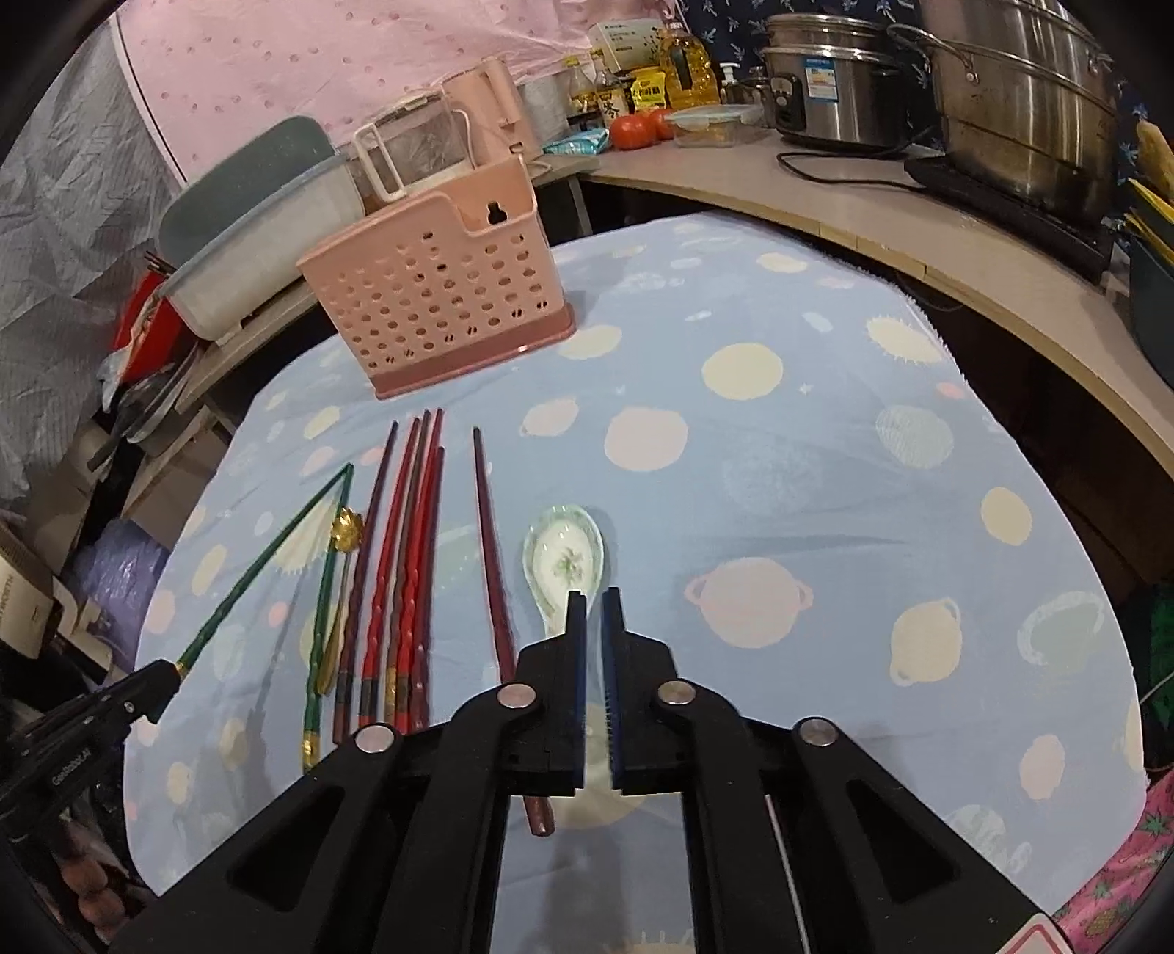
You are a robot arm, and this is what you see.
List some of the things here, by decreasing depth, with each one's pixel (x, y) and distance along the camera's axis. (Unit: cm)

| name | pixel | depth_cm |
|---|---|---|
| clear plastic container | [417, 144] | 72.4 |
| red tomato | [665, 130] | 68.0 |
| red tomato | [637, 130] | 66.0 |
| clear plastic container | [705, 125] | 56.0 |
| white plastic bin | [256, 257] | 52.3 |
| pink plastic basket | [459, 276] | 29.2 |
| gold spoon | [346, 531] | 25.6 |
| white ceramic spoon | [563, 552] | 21.4 |
| red chopstick | [406, 637] | 20.3 |
| red chopstick | [343, 696] | 19.0 |
| red chopstick | [368, 698] | 18.6 |
| red chopstick | [419, 712] | 17.6 |
| red chopstick | [538, 811] | 13.9 |

